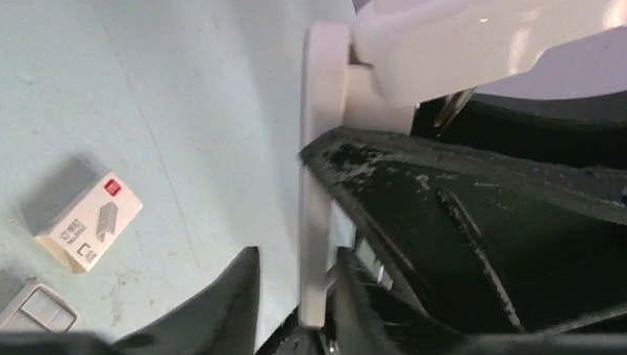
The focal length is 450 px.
Let me check the distance from the staples near (92, 223) to point (269, 74). (in meters) Tell me briefly.
Approximately 0.25 m.

Let me check the distance from point (349, 180) to point (509, 292). (in meters) Tell me briefly.
Approximately 0.06 m.

Let me check the distance from point (145, 165) to point (282, 303). (in meters) Tell me briefly.
Approximately 0.19 m.

